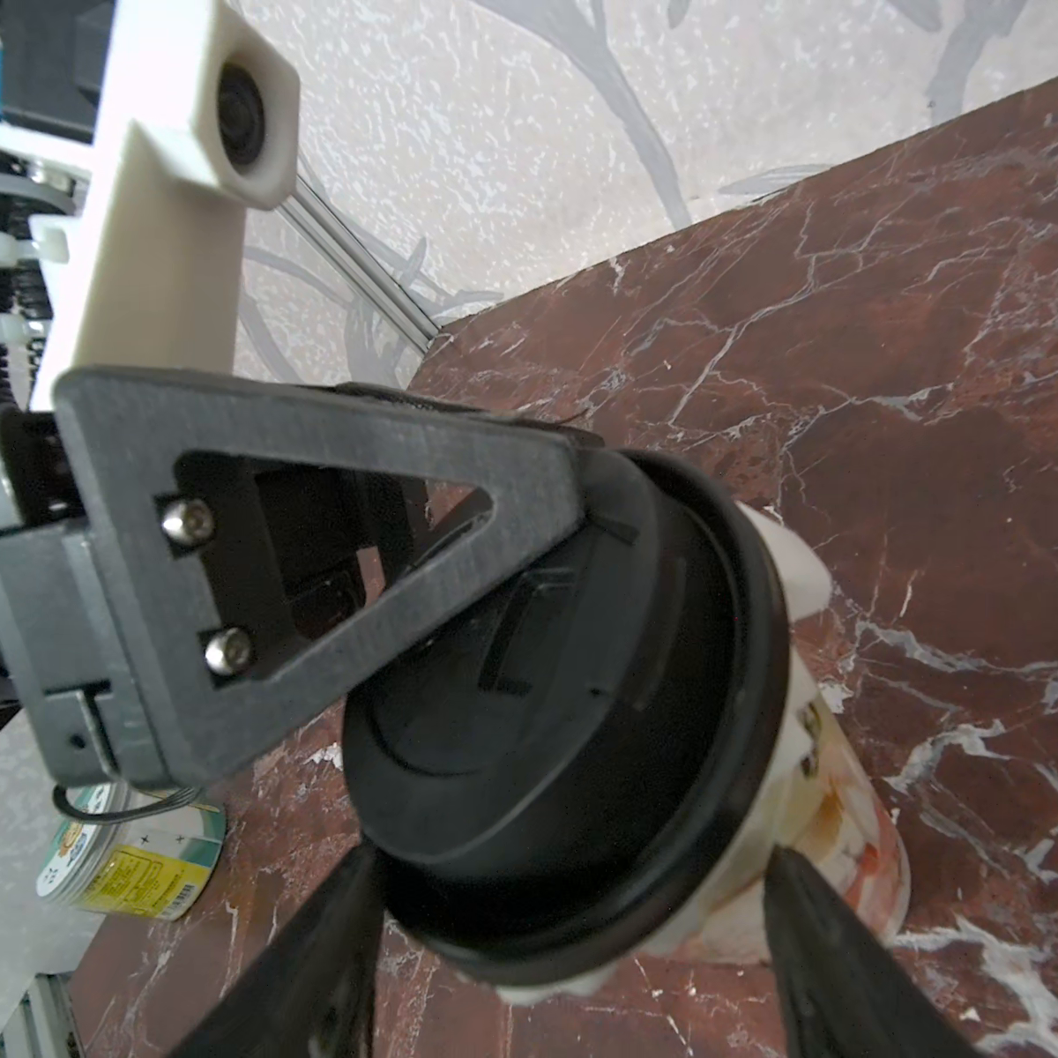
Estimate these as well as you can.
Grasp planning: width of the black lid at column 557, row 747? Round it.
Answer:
About 5 cm, judging by the image.
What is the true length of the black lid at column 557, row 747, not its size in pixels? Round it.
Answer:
Roughly 8 cm at its longest.
